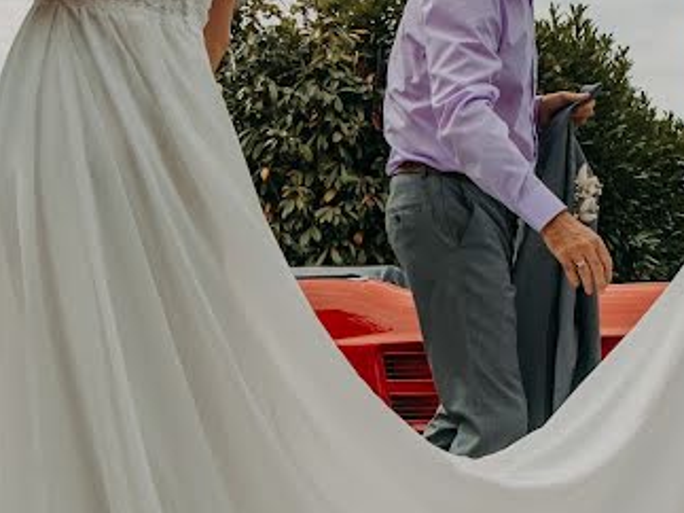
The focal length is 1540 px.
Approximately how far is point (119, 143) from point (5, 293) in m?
0.37

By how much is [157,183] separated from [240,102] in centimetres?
855

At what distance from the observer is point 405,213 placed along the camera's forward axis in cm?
387

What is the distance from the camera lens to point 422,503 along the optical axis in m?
3.33

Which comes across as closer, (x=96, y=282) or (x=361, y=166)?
(x=96, y=282)

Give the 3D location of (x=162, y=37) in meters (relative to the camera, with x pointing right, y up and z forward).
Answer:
(-0.37, 0.45, 3.17)

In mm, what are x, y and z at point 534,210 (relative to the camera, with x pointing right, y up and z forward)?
(451, 107, 3575)

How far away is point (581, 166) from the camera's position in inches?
174

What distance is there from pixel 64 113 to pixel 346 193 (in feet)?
26.8

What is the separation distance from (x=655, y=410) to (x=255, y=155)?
8.17m

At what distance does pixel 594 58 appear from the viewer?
12299 millimetres

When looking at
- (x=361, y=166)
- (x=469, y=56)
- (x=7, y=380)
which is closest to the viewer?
(x=7, y=380)

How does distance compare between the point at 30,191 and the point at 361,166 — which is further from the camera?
the point at 361,166

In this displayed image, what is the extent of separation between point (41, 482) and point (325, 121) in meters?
8.51

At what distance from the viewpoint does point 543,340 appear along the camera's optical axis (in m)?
4.19

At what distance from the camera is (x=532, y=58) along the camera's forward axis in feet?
13.5

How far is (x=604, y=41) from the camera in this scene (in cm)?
1251

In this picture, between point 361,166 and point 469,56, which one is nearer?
point 469,56

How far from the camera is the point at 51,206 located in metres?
3.05

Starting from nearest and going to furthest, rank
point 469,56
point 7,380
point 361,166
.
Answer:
point 7,380 < point 469,56 < point 361,166

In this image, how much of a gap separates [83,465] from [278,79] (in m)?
8.80

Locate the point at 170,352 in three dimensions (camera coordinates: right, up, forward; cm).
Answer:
(-33, -19, 305)

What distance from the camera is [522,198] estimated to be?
11.8ft
